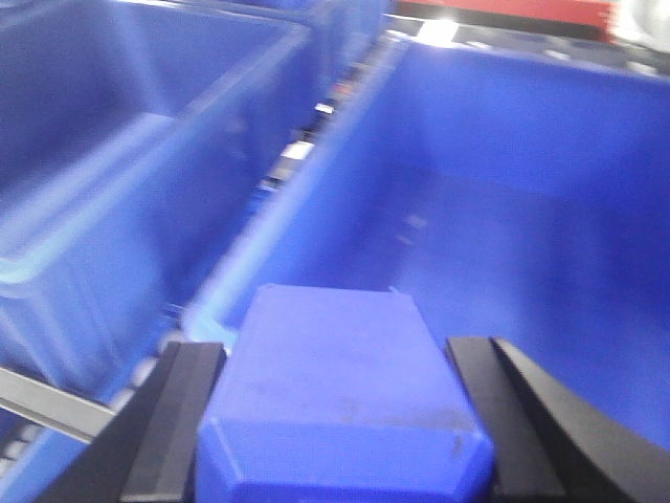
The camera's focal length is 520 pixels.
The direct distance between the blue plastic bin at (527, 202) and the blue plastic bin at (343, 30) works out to 42.1cm.
